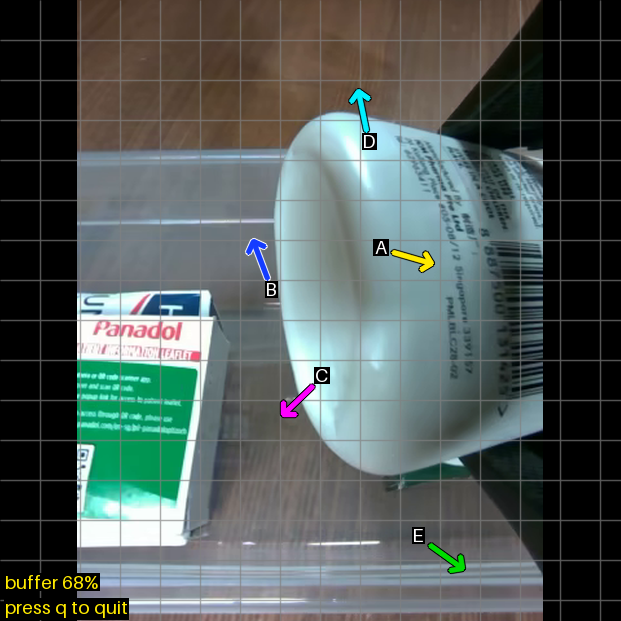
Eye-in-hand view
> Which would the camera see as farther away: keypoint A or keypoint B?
Keypoint B
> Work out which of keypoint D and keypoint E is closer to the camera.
Keypoint E
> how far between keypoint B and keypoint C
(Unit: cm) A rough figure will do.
Around 11 centimeters
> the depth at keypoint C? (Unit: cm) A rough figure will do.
Around 20 centimeters
